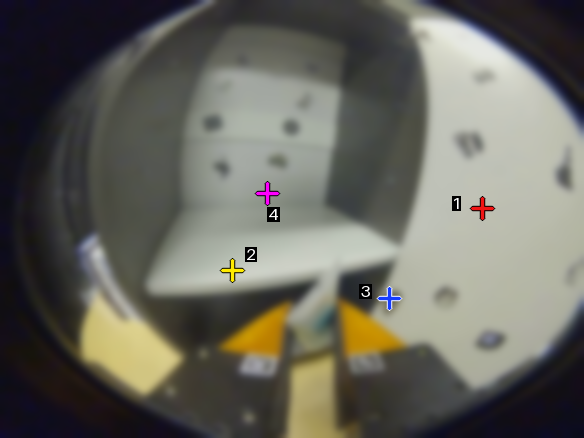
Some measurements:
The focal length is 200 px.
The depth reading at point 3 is 0.281 meters.
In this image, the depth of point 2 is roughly 0.183 meters.
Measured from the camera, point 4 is 0.460 meters away.
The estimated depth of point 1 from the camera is 0.149 meters.
